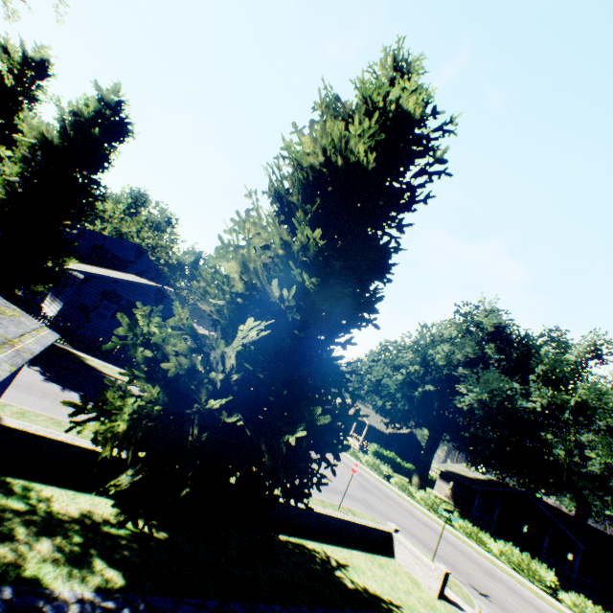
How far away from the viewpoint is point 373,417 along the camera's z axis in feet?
170

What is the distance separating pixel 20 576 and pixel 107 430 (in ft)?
7.40

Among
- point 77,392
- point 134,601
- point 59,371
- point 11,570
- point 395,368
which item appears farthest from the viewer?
point 395,368

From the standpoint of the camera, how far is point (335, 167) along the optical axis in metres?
8.58

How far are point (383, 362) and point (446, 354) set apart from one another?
6.97 meters

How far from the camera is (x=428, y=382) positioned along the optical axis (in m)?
31.8

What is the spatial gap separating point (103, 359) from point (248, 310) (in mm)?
18140

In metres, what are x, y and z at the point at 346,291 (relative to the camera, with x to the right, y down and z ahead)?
(1.15, -0.43, 8.89)

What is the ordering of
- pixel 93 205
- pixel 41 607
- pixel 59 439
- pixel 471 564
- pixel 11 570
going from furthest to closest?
pixel 93 205 → pixel 471 564 → pixel 59 439 → pixel 11 570 → pixel 41 607

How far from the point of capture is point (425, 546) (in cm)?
1698

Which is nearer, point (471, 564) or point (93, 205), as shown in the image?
point (471, 564)

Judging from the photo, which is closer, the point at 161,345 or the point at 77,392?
the point at 161,345

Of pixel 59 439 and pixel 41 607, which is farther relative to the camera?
pixel 59 439

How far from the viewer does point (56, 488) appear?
22.8 ft

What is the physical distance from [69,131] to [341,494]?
28410 mm

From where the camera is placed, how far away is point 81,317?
23.2m

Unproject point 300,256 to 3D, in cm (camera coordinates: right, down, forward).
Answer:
(-16, -130, 789)

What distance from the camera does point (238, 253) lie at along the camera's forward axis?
758 centimetres

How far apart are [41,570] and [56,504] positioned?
182 centimetres

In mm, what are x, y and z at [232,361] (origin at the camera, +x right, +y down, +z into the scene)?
(-1477, 1096, 6098)

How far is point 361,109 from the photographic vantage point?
8805mm

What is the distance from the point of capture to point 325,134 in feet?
27.4

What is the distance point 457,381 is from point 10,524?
3509 centimetres
